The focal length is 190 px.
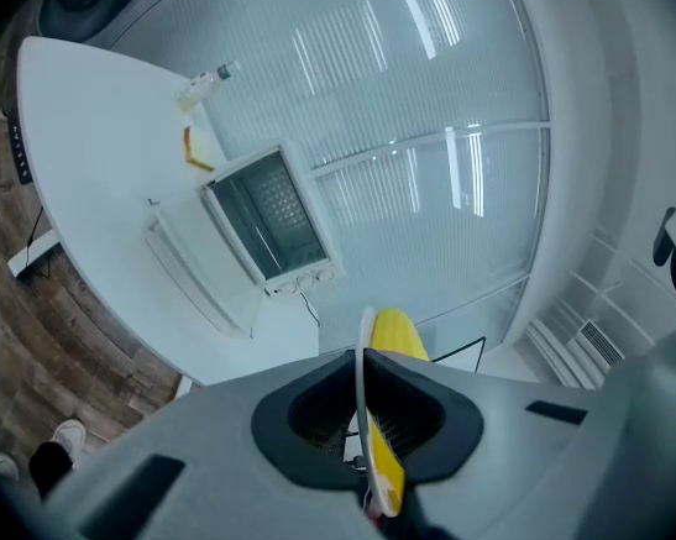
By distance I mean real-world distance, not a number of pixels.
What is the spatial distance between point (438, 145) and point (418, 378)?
0.846m

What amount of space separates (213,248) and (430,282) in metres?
1.029

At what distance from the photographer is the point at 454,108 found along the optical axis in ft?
1.647

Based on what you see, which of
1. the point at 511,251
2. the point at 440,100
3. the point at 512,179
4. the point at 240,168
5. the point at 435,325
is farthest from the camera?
the point at 435,325

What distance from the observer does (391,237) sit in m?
0.823

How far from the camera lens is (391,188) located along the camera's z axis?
27.48 inches

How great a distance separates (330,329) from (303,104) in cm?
112.7

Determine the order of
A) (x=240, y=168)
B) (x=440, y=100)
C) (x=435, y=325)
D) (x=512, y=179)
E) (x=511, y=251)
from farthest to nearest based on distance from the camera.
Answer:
(x=435, y=325) → (x=511, y=251) → (x=512, y=179) → (x=440, y=100) → (x=240, y=168)

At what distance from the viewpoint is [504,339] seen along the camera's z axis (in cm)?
155.7

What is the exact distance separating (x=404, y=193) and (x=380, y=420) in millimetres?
785

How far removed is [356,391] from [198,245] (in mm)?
452

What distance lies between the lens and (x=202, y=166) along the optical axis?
1.419ft

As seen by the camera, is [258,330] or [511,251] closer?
[258,330]

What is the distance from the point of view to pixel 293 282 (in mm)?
577

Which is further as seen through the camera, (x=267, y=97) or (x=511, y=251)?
(x=511, y=251)

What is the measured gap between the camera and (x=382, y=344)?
12.3 centimetres

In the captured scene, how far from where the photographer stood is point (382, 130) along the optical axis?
56.8cm

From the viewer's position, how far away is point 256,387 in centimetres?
6.7

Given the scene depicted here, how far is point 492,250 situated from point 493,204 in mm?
302

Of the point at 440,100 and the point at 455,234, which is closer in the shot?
the point at 440,100

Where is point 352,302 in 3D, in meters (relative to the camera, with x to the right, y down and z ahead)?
(0.081, 0.179, 1.024)

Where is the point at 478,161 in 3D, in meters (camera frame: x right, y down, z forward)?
(0.634, -0.490, 0.629)

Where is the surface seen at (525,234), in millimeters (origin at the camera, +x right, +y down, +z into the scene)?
(1218, -217, 864)
